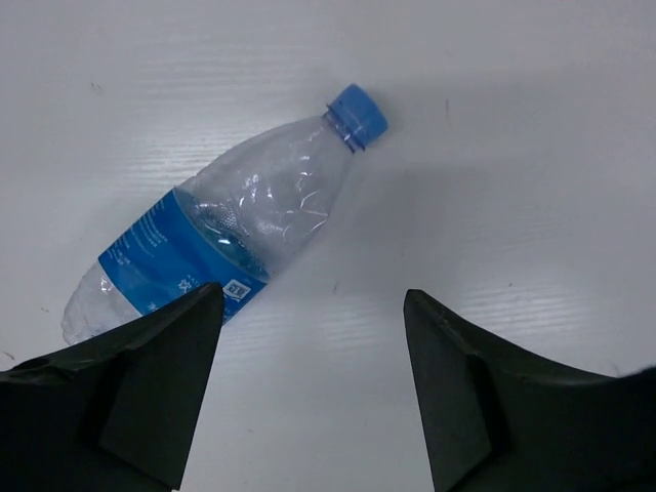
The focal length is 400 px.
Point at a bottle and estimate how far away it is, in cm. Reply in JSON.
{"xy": [238, 220], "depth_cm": 23.1}
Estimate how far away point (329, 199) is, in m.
0.242
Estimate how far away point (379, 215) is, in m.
0.264
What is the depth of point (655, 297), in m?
0.278
